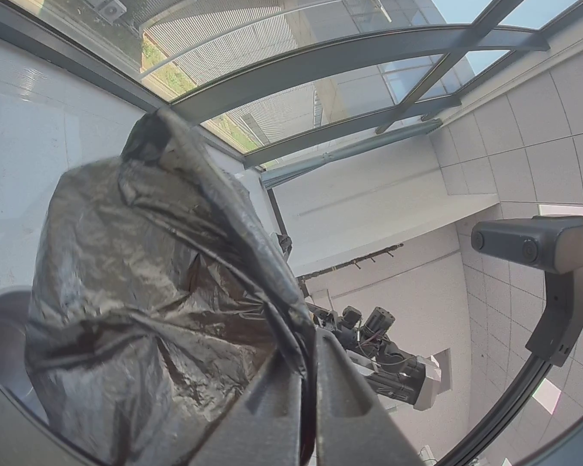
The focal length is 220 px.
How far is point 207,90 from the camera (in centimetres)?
89.9

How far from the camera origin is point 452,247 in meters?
3.662

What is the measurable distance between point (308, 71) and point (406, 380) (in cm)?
121.5

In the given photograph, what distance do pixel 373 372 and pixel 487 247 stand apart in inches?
17.51

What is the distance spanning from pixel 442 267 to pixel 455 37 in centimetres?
385.2

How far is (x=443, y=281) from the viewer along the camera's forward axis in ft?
12.146

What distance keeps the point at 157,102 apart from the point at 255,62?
49.8cm

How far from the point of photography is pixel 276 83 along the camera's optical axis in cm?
89.5

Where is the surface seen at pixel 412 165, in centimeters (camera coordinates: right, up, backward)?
(213.9, 117.9, -353.8)

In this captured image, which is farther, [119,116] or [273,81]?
[273,81]

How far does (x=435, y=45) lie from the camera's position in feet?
2.990

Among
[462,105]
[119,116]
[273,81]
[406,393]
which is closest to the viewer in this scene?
[406,393]

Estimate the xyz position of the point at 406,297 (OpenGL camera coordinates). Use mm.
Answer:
(2167, -1251, -3880)

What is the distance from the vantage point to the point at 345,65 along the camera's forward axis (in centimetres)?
89.2

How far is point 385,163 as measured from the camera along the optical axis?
357.9 centimetres

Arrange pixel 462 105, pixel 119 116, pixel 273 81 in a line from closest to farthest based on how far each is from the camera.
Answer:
1. pixel 119 116
2. pixel 273 81
3. pixel 462 105

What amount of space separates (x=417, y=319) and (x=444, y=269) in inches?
42.76

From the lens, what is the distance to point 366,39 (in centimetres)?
86.0

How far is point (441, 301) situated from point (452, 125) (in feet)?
10.500

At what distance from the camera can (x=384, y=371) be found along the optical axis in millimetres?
487

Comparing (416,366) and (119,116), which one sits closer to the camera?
(416,366)

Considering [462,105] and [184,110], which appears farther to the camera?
[462,105]

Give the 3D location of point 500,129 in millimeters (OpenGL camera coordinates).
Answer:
(2502, 1204, -1849)
